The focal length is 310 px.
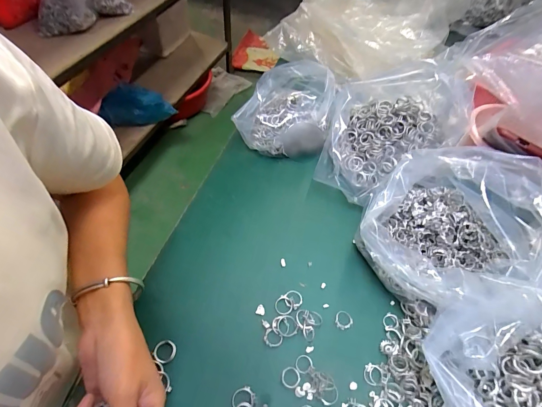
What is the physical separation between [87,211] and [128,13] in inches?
34.44

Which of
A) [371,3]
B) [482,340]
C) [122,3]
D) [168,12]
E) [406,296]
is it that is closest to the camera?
[482,340]

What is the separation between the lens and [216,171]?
46.3 cm

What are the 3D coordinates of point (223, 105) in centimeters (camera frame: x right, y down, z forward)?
(-24.2, -50.1, 157.9)

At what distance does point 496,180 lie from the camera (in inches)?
13.96

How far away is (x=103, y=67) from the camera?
1332mm

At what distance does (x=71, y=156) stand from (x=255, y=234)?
0.791 feet

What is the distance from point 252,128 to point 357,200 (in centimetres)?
19.3

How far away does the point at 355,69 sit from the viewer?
2.082 feet

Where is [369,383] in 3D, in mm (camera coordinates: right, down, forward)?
(106, 193, 333)

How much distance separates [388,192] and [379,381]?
8.30 inches

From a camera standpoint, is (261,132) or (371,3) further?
(371,3)

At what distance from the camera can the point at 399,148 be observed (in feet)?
1.512

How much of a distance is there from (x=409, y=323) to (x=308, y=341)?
0.405ft

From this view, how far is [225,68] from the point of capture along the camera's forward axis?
1740 mm

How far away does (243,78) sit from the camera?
5.343 feet

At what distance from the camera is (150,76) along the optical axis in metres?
1.469

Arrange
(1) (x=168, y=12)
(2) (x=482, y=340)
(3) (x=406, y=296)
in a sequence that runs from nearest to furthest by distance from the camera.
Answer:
(2) (x=482, y=340)
(3) (x=406, y=296)
(1) (x=168, y=12)

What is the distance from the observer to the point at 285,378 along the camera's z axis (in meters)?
0.327

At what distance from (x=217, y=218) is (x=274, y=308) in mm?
147

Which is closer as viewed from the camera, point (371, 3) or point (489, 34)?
point (489, 34)

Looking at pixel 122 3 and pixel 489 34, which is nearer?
pixel 489 34

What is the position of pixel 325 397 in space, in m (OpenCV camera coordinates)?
(0.056, 0.200, 0.318)
